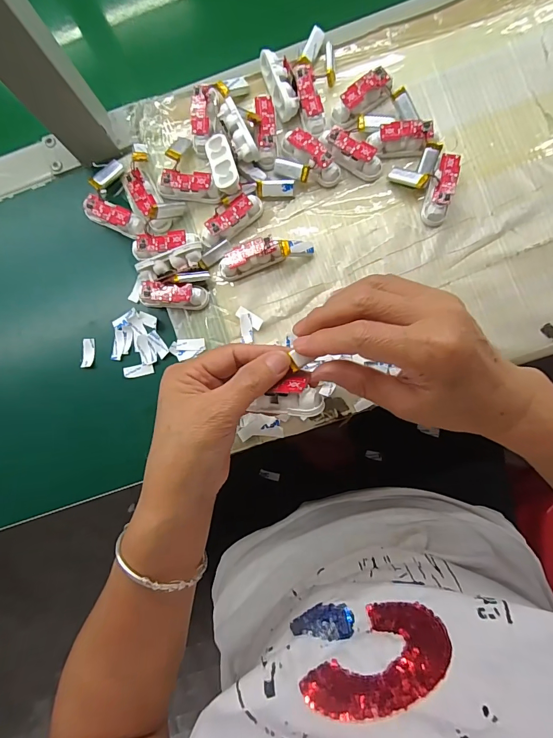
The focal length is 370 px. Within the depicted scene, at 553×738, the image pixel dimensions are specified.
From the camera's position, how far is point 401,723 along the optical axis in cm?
19.7

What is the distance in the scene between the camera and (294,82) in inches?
13.02

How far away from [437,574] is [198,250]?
0.33 meters

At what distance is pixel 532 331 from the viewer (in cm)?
31.3

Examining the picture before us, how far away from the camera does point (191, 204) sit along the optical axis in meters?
0.35

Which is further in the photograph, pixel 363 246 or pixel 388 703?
pixel 363 246

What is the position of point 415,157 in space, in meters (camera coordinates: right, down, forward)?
(0.123, -0.187, 0.330)

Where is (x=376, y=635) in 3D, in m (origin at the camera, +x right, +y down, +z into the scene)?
(0.065, 0.172, 0.241)

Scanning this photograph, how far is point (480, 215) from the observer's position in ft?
1.07

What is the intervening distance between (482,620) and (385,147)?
365 mm

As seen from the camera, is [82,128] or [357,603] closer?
[357,603]

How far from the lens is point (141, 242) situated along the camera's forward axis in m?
0.33

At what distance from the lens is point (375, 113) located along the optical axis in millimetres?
338

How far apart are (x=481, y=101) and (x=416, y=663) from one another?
1.433 feet

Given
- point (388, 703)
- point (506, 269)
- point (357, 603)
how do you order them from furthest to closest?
1. point (506, 269)
2. point (357, 603)
3. point (388, 703)

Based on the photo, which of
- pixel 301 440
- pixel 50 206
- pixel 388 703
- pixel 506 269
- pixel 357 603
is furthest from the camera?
pixel 301 440

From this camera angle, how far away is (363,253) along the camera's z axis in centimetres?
33.0

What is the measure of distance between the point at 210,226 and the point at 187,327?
9.0 centimetres

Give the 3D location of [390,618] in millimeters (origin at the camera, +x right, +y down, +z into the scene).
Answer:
(75, 166, 247)

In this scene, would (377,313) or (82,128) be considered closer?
(377,313)

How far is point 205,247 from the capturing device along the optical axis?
334mm

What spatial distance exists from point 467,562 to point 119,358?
1.191ft

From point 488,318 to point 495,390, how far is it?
0.12 metres
